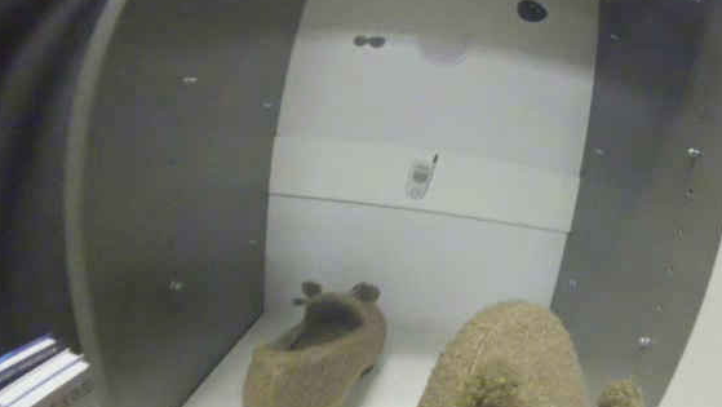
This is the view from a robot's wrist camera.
What distance separates the open cabinet near (167, 204) from the camera? -> Looks like 281mm.
More than 200mm between the camera and point (198, 149)? -> Yes.
Where along the depth axis is point (190, 244), counting from the camera? -> Close to 319mm.
i need the depth for point (492, 35) -> Looks like 460mm.
What's the range from the camera to point (354, 257)? -> Maybe 495mm.
I'm wondering how far the open cabinet near (167, 204) is from point (466, 105). -> My estimate is 339mm.
